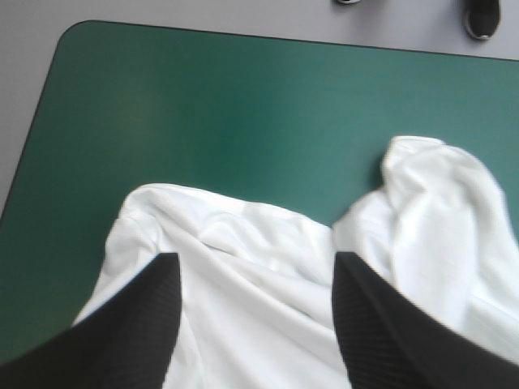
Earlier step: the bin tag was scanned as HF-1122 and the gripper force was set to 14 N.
**Is the point at pixel [268, 275] at a distance of less than 30 centimeters from the tips of the gripper fingers? Reply YES or NO.**
YES

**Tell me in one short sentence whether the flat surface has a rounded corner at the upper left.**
Yes, its upper-left corner is rounded.

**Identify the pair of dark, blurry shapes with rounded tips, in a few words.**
The gripper's fingers

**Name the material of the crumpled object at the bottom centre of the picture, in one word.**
Fabric

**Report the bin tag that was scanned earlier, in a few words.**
Bin tag HF-1122

